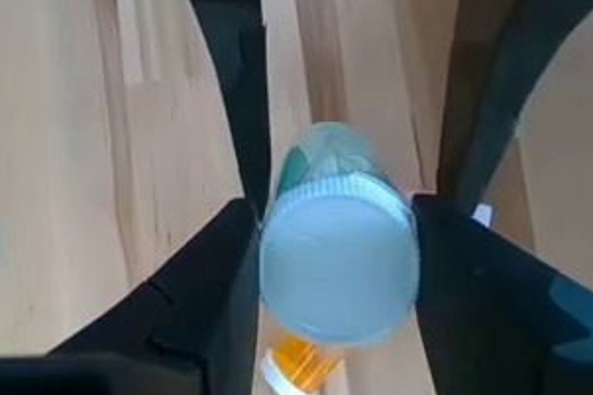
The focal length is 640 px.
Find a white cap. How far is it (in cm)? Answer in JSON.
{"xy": [336, 234], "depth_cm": 9.4}
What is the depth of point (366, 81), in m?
0.288
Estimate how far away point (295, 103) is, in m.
0.292
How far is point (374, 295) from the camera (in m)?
0.095
